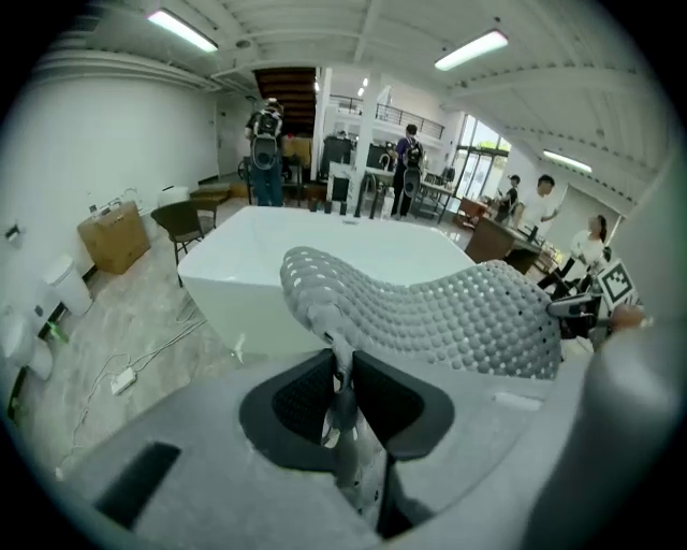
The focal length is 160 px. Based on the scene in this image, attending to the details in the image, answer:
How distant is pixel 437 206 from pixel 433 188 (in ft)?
1.925

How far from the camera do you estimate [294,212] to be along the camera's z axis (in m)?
1.010

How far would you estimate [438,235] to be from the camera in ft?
3.539

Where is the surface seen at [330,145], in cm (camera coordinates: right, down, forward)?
(-23.6, -244.6, 268.8)

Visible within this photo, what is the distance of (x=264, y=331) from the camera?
0.666 metres

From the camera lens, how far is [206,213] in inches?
90.23

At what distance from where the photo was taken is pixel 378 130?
241.87 inches

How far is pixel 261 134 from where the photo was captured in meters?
1.620

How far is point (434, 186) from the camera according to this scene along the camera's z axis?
9.527 feet

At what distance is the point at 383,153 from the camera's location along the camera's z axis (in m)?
2.764

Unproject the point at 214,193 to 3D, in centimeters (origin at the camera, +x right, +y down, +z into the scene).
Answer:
(-266.1, -160.9, 266.5)

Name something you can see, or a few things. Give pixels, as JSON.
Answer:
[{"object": "mat", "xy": [429, 313]}]

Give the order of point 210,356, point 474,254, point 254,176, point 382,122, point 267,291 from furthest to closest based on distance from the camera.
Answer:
point 382,122, point 254,176, point 474,254, point 210,356, point 267,291

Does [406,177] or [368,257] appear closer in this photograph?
[368,257]

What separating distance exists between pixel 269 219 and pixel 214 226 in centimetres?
66.9

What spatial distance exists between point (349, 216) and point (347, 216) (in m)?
0.014

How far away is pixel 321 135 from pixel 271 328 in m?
3.758

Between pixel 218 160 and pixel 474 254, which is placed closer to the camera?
pixel 474 254
